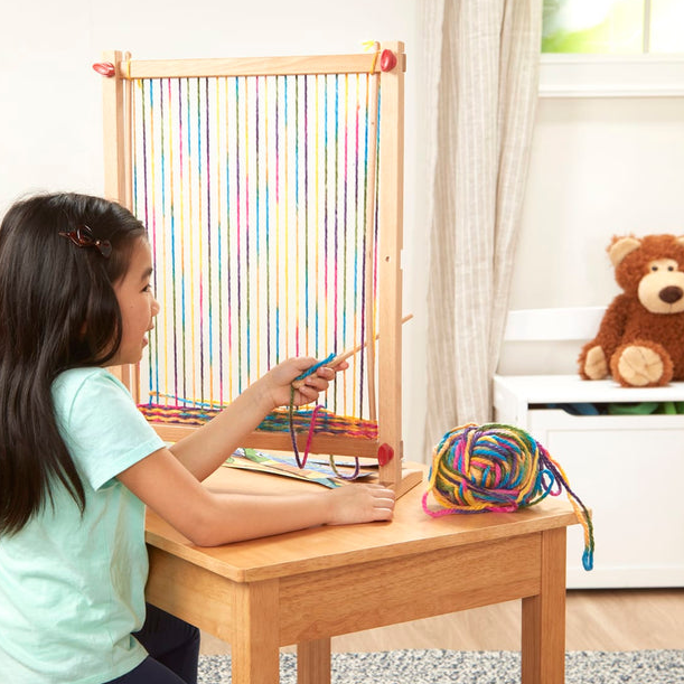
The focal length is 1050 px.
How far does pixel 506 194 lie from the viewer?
2.92 meters

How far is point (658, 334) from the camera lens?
9.53ft

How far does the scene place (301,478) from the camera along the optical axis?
1442mm

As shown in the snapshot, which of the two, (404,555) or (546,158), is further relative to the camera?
(546,158)

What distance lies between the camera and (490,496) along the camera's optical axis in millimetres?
1249

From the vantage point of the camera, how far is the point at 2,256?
4.08 ft

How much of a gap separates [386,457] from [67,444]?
42 centimetres

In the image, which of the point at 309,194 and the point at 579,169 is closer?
the point at 309,194

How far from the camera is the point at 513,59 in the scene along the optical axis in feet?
9.53

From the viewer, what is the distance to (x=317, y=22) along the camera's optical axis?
9.64 feet

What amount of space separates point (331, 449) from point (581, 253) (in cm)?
184

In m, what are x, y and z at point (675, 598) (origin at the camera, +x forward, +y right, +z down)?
(2.67, 0.85, 0.65)

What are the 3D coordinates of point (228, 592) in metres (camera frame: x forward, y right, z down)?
(1.10, -0.12, 0.26)

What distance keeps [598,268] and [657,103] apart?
19.6 inches

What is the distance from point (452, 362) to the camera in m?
2.99

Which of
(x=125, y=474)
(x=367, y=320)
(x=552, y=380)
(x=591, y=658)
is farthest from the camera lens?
(x=552, y=380)

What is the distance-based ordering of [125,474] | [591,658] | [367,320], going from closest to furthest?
1. [125,474]
2. [367,320]
3. [591,658]

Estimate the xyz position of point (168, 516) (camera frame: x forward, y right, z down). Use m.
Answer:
(1.16, -0.19, 0.19)

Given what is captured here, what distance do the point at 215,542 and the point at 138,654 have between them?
0.17 m

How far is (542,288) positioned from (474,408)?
16.9 inches

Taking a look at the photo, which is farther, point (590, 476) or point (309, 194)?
point (590, 476)

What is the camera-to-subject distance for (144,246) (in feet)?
4.24

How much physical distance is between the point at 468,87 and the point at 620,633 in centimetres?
146
